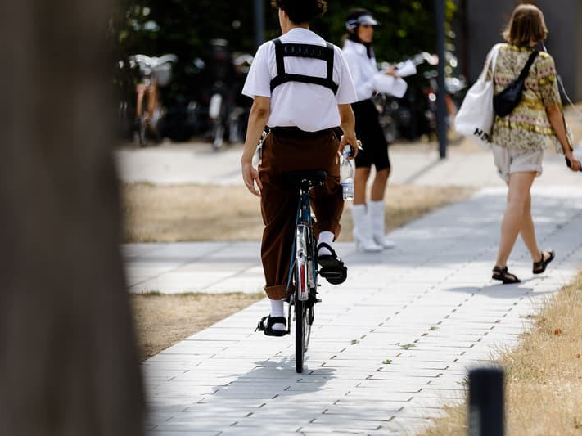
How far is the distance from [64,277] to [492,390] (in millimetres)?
1420

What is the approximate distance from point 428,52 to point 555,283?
3247 cm

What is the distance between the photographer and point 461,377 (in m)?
12.2

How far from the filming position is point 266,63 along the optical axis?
12821 mm

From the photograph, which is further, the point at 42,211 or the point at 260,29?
the point at 260,29

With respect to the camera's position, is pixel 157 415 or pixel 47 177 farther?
pixel 157 415

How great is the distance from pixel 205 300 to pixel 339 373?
5136mm

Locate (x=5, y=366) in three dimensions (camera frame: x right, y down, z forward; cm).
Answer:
(-60, 32, 538)

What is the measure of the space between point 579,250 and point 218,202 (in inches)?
393

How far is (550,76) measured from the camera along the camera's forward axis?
56.3 ft

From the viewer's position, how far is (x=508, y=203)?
58.1 ft

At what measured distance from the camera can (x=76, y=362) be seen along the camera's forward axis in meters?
5.57

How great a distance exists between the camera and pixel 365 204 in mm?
21124

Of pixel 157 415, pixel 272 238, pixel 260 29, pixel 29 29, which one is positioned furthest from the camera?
pixel 260 29

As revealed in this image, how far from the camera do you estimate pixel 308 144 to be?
1292 centimetres

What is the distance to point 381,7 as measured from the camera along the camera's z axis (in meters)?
48.4

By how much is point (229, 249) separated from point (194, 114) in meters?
24.2

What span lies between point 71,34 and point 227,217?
22063 mm

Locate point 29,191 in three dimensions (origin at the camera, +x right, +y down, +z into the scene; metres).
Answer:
(-0.56, -0.06, 5.42)

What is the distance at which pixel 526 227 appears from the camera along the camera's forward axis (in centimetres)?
1795

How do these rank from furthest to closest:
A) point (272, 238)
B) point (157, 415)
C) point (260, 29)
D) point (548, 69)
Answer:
point (260, 29) → point (548, 69) → point (272, 238) → point (157, 415)

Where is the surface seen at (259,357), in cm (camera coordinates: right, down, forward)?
(-17, 74, 1361)

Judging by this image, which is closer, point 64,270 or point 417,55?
point 64,270
